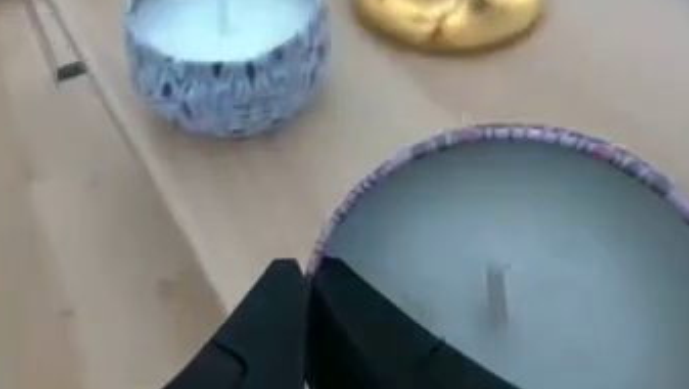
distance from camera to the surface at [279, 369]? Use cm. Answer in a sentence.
It's roughly 6.8 centimetres from the lens.
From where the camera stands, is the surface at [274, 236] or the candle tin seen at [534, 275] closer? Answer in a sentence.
The candle tin seen at [534, 275] is closest.
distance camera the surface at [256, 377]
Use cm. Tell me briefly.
6.6 centimetres or so.
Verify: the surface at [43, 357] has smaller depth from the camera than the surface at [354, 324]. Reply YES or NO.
NO
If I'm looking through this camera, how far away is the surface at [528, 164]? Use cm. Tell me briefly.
Approximately 11.7 centimetres.
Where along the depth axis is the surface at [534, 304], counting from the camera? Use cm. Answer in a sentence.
It's roughly 11.6 centimetres from the lens.
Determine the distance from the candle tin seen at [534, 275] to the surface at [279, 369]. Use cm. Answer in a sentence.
That's roughly 6.2 centimetres.
